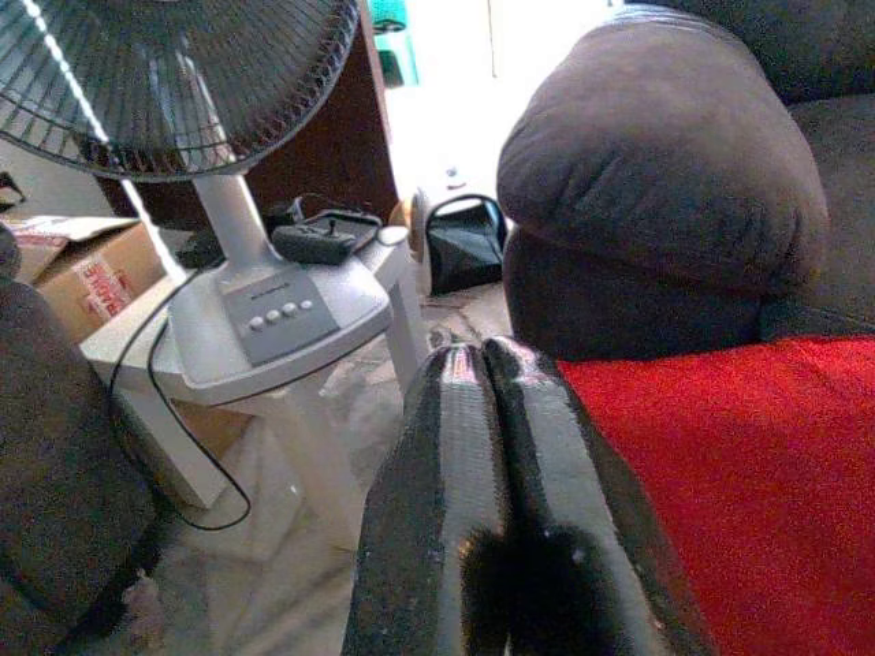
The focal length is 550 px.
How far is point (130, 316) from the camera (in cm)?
73.8
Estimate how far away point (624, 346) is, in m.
0.505
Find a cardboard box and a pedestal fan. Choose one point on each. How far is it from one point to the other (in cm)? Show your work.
Cardboard box: at (89, 279), depth ≈ 74.0 cm
Pedestal fan: at (126, 89), depth ≈ 40.4 cm
Difference in the image plane ≈ 26.7 cm
Depth difference = 74.0 - 40.4 = 33.6 cm
Total distance = sqrt(difference in the image plane^2 + depth difference^2) = sqrt(26.7^2 + 33.6^2) = 42.9 cm
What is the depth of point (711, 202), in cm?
38.7
